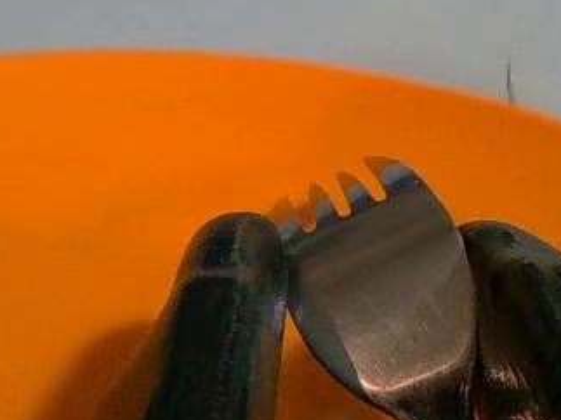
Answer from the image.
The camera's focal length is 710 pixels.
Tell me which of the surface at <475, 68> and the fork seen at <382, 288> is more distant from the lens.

the surface at <475, 68>

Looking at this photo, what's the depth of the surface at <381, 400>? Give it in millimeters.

91 mm

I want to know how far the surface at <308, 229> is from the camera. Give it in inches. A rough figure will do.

4 in

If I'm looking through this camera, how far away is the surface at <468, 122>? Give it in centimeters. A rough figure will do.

15 cm

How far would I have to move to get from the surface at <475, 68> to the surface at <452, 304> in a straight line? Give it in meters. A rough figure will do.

0.09 m

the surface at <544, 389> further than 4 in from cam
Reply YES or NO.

NO

